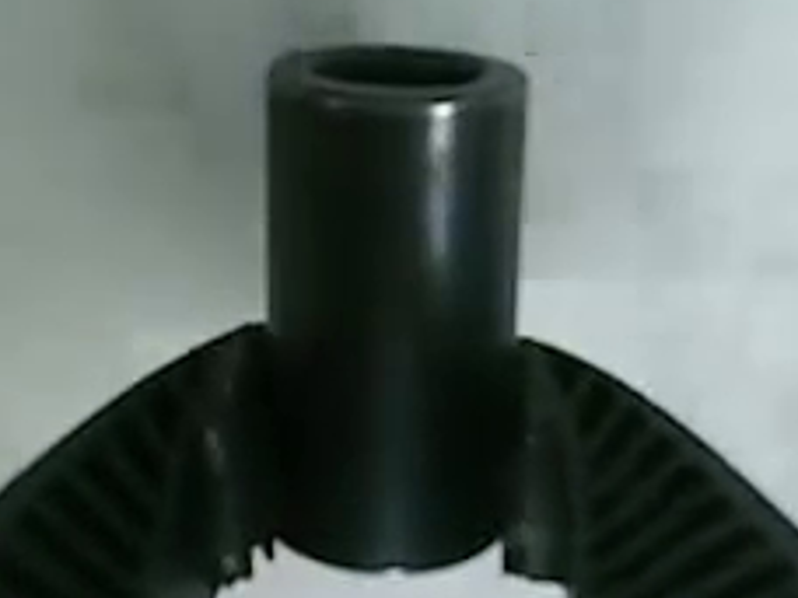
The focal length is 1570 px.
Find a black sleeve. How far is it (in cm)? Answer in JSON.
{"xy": [397, 246], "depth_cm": 11.0}
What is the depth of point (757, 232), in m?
0.13
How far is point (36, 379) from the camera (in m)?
0.13
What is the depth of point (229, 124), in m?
0.12
